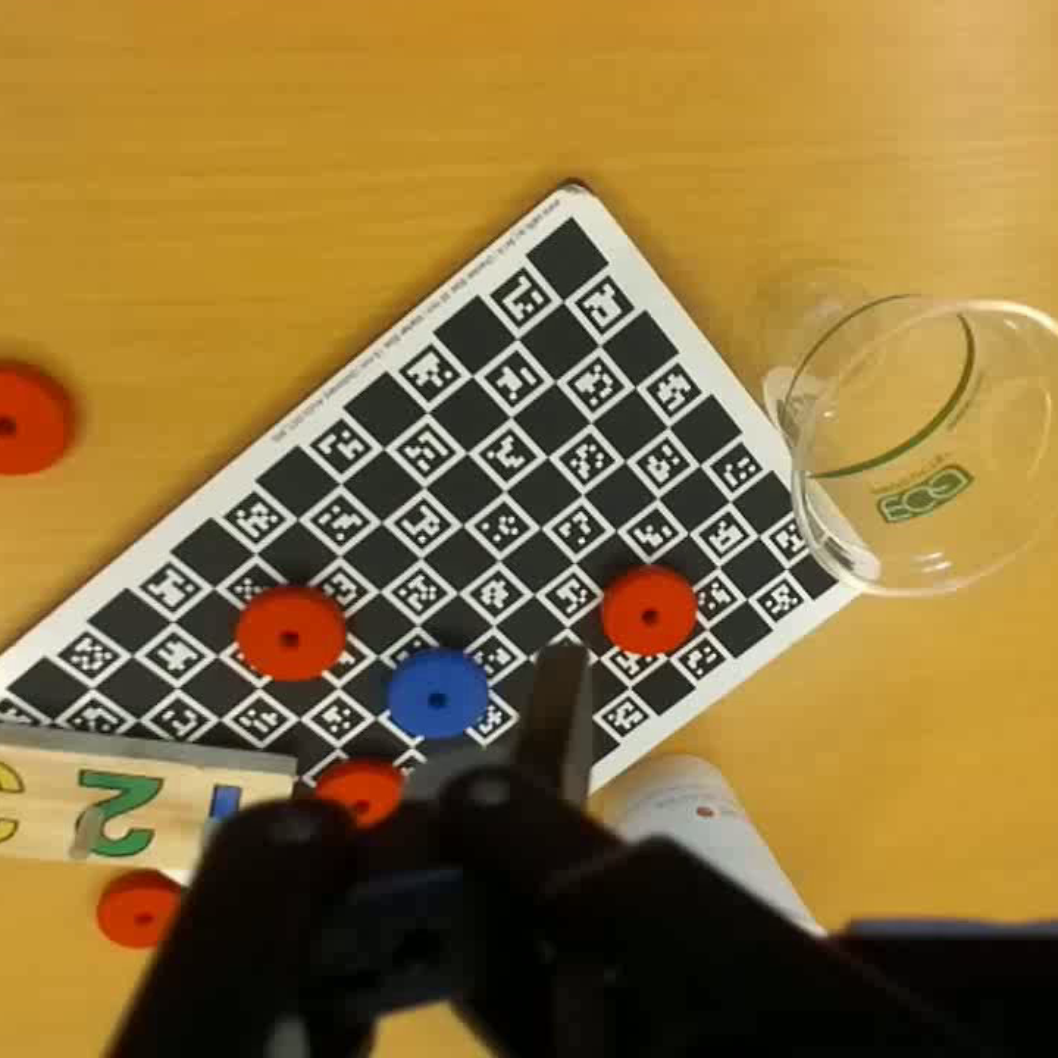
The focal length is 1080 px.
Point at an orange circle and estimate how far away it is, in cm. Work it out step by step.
Position in the image: (293, 626)
Edges: (237, 634), (346, 634)
Span in the image = 346 - 237 = 109 px
True span ≈ 3.7 cm
Depth = focal length · true span / span in the image = 1080 · 3.7 / 109 = 36.7 cm
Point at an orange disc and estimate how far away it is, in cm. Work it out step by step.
Position in the image: (5, 409)
Edges: (5, 365), (5, 473)
Span in the image = 473 - 365 = 108 px
True span ≈ 3.5 cm
Depth = focal length · true span / span in the image = 1080 · 3.5 / 108 = 35.0 cm
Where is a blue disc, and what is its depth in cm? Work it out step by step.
Position in the image: (435, 685)
Edges: (387, 692), (487, 692)
Span in the image = 487 - 387 = 100 px
True span ≈ 3.7 cm
Depth = focal length · true span / span in the image = 1080 · 3.7 / 100 = 40.0 cm
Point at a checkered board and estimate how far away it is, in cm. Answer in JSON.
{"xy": [534, 450], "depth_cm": 38.3}
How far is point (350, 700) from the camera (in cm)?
41.2
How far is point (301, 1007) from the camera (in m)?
0.086
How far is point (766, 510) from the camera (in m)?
0.413
